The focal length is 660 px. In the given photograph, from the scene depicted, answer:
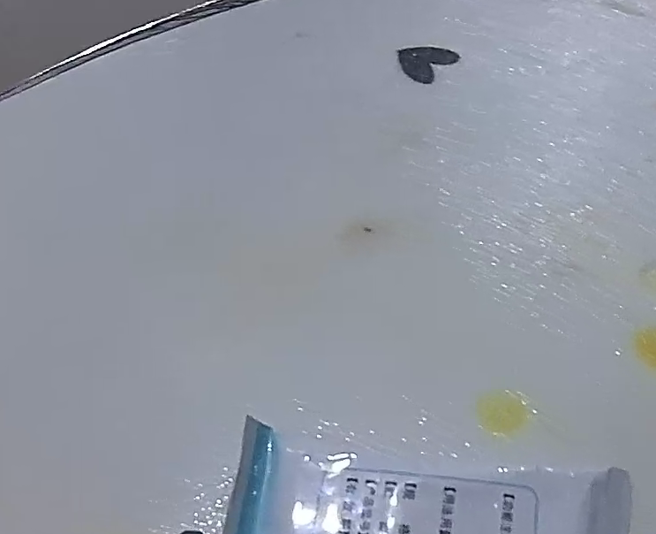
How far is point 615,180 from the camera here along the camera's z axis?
21.9cm

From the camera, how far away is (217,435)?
17.3cm

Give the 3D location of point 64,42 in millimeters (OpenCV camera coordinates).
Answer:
(-395, -342, 887)

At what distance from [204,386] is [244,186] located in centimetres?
8.3

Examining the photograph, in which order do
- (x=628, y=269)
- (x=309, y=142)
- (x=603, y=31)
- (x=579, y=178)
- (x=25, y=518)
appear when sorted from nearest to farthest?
(x=25, y=518) < (x=628, y=269) < (x=579, y=178) < (x=309, y=142) < (x=603, y=31)

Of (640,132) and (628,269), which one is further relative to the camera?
(640,132)

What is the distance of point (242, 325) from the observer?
0.20 meters

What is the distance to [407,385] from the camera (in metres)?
0.17

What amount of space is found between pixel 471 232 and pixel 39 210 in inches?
6.64

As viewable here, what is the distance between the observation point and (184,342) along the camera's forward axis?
195mm

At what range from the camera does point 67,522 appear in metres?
0.16

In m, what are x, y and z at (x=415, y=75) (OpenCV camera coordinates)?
(0.035, -0.083, 0.273)

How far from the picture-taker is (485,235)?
0.681ft

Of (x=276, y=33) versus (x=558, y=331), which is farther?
(x=276, y=33)

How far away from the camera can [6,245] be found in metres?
0.24

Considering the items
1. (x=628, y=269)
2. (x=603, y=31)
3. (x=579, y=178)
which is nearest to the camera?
(x=628, y=269)

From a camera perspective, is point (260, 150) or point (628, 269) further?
point (260, 150)

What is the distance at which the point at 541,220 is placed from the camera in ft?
0.69

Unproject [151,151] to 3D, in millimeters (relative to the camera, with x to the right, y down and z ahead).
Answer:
(-73, -49, 262)

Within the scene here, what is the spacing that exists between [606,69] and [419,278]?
0.15m

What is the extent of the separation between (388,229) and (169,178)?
91mm

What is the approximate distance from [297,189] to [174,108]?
0.09 metres

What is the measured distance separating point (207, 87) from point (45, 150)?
78mm
